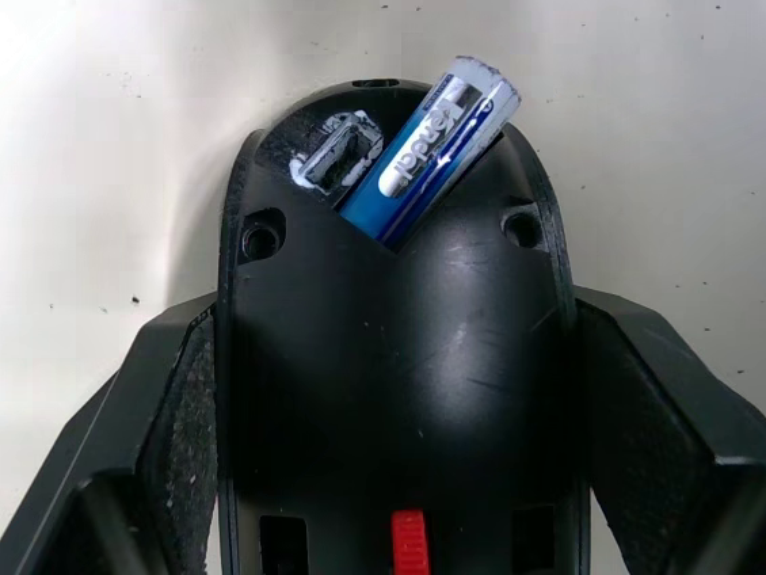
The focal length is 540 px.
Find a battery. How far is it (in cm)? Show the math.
Location: (458, 121)
Edge pixels: (401, 129), (460, 175)
Apparent size = √((460 - 401)² + (175 - 129)²) = 75 px
True size ≈ 1.3 cm
Distance from the camera = focal length × true size / apparent size = 540 × 1.3 / 75 = 9.4 cm
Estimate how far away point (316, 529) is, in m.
0.075
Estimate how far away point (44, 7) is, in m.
0.123
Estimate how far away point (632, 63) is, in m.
0.116
